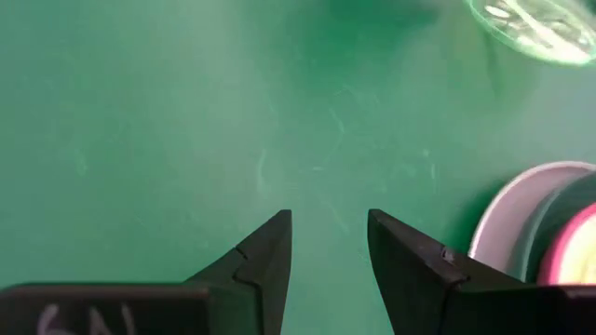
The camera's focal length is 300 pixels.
**Question:** In this wrist-cam shot, is the translucent green dish located at 545,27 right of the fingers? (yes/no)
**Answer:** Yes

**Question:** The translucent green dish located at 545,27: how far in front of the fingers, along the direction the hand points, in inches?
**Answer:** 9.9

**Question:** I'd like to know the vertical offset, gripper frame, from my fingers' line to the translucent green dish located at 545,27. In inches, please. Use signs: + is up.
**Answer:** 3.3

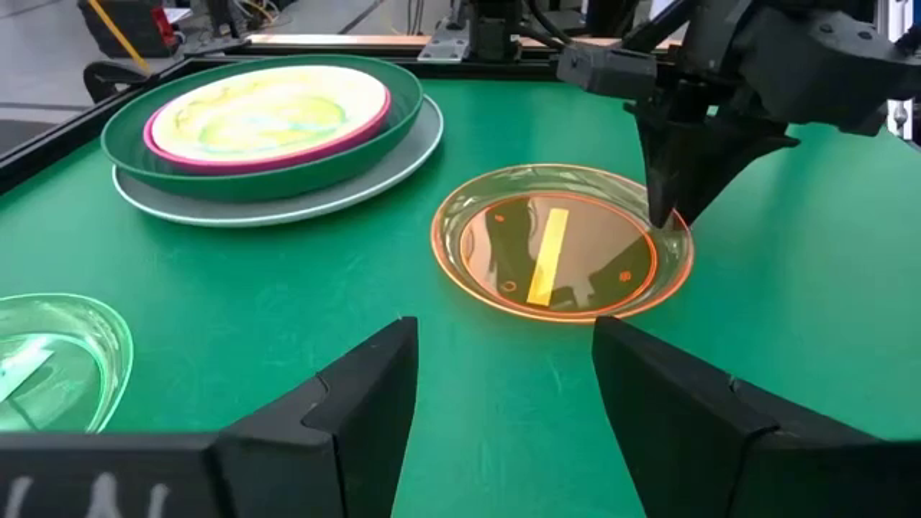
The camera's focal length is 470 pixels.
**Question:** In this wrist-cam shot, is the dark-green plate located at 274,184 right of the fingers? (yes/no)
**Answer:** No

**Question:** The translucent green dish located at 65,335: how far in front of the fingers, along the direction the hand points, in inches?
**Answer:** 4.6

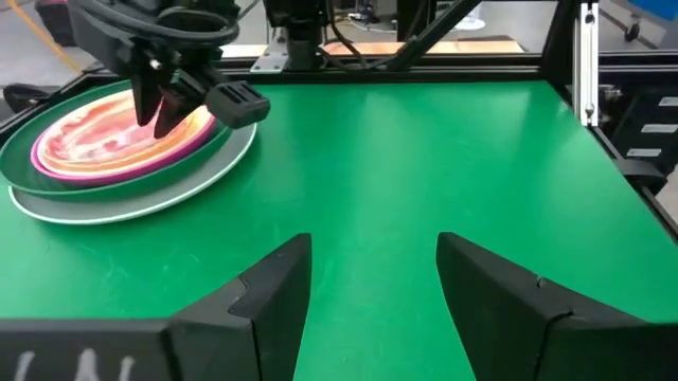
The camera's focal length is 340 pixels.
**Question:** In this wrist-cam shot, is the translucent green dish located at 27,180 right of the fingers? (yes/no)
**Answer:** No

**Question:** The translucent green dish located at 27,180: how far in front of the fingers, along the direction the hand points, in inches?
**Answer:** 8.5

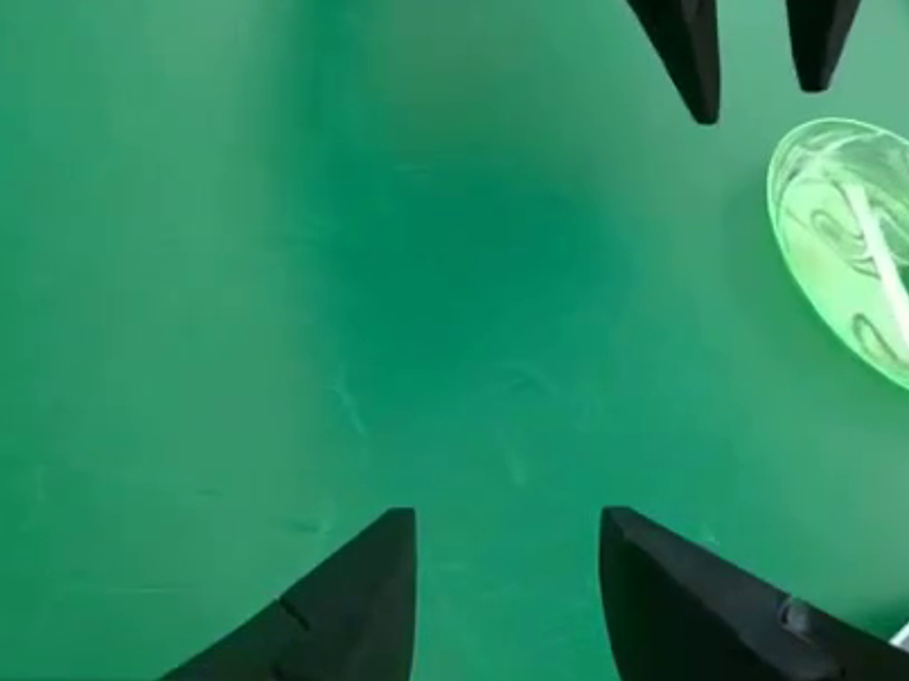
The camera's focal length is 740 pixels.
**Question:** In this wrist-cam shot, is the translucent green dish located at 898,249 right of the fingers? (yes/no)
**Answer:** Yes

**Question:** The translucent green dish located at 898,249: how far in front of the fingers, along the direction the hand points, in inches?
**Answer:** 10.0

